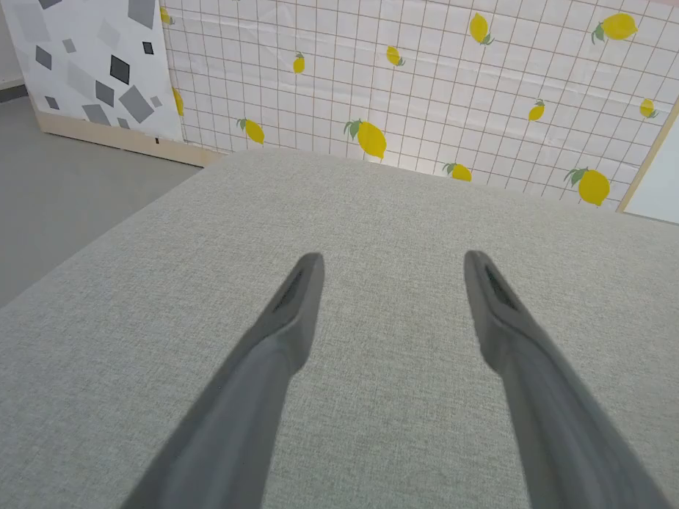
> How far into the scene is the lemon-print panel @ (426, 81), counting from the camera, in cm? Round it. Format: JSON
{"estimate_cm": 81}
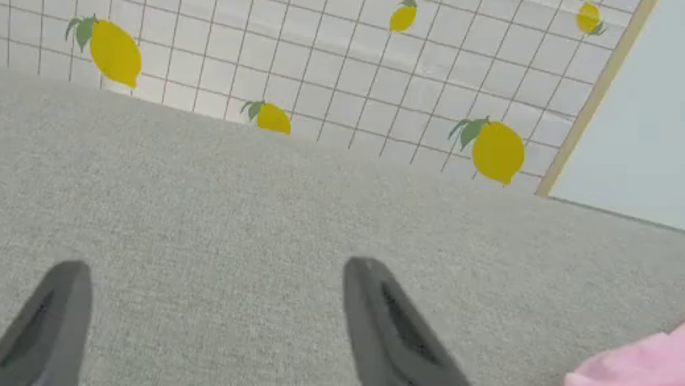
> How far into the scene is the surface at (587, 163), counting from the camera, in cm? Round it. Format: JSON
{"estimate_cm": 121}
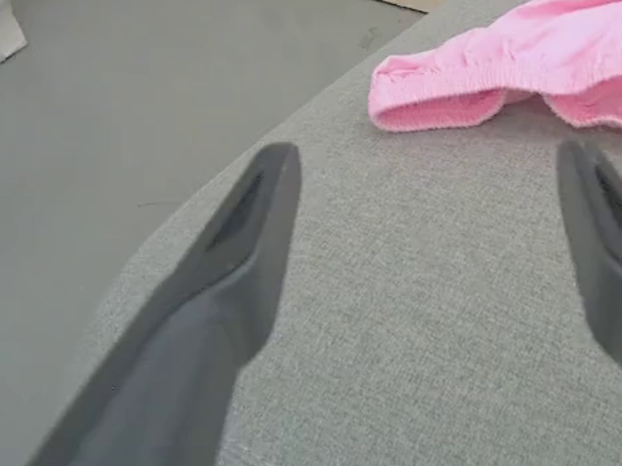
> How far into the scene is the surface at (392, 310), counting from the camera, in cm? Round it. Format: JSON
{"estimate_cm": 28}
